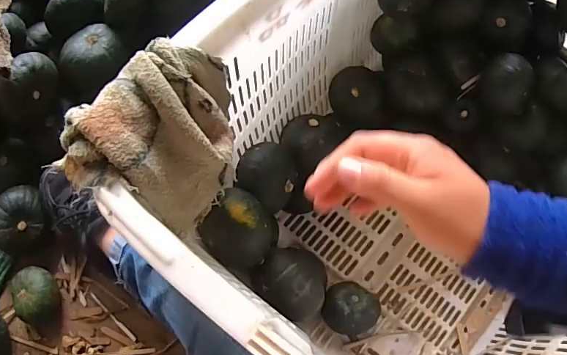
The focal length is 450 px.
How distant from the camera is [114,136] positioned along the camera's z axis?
281mm

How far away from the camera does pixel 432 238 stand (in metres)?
0.251

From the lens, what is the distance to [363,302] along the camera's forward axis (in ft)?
1.814

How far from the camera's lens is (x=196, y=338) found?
406mm

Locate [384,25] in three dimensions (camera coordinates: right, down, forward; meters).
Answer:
(0.129, -0.205, 0.569)

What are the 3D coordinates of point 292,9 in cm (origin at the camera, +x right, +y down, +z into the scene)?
(0.5, -15.6, 39.8)

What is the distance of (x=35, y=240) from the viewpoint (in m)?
0.586

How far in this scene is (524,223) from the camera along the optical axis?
0.232m

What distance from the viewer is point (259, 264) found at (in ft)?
1.613

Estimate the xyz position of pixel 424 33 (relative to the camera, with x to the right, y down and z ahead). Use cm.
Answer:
(18.5, -19.8, 56.8)

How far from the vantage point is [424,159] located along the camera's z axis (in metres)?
0.257

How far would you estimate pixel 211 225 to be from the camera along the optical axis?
475mm
